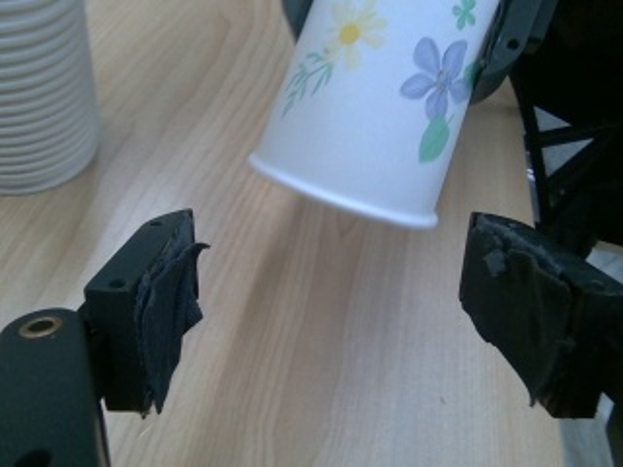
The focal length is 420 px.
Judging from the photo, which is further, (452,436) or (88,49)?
(452,436)

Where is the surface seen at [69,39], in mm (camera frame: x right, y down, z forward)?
(-90, -72, 151)

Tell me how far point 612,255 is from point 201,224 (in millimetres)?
291

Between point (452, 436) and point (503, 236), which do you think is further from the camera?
point (452, 436)

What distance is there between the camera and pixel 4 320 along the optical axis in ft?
0.51

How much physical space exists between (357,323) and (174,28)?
0.23 meters

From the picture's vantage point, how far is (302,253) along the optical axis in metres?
0.22

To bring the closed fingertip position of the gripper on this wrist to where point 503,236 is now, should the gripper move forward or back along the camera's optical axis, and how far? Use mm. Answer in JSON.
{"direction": "back", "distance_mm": 34}

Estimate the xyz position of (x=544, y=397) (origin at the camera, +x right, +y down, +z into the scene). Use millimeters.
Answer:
(37, 26, 69)

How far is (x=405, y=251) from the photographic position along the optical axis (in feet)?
0.79

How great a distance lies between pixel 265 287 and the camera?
20.1 cm

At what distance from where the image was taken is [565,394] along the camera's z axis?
0.224 ft

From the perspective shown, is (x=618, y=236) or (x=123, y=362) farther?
(x=618, y=236)

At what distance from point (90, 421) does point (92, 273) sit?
0.15 meters

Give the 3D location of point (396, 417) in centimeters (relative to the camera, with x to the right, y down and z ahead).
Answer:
(3.7, 8.1, 18.7)

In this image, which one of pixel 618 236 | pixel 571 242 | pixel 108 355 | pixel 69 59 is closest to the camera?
pixel 108 355

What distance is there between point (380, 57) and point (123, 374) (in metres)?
0.10

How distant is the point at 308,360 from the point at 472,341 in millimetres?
91

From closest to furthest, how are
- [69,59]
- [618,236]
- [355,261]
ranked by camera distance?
[69,59], [355,261], [618,236]

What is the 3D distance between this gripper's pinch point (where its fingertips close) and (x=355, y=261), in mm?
116

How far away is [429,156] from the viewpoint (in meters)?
0.12

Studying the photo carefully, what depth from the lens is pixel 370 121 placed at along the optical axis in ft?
0.38

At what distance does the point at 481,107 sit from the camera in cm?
35.1

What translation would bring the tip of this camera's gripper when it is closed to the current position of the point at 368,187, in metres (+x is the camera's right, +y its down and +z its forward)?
(0.012, -0.015, 0.006)

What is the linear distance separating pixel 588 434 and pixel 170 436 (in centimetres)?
20.2

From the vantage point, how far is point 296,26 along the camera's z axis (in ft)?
0.47

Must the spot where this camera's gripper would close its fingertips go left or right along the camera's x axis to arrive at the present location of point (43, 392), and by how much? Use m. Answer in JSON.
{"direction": "left", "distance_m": 0.037}
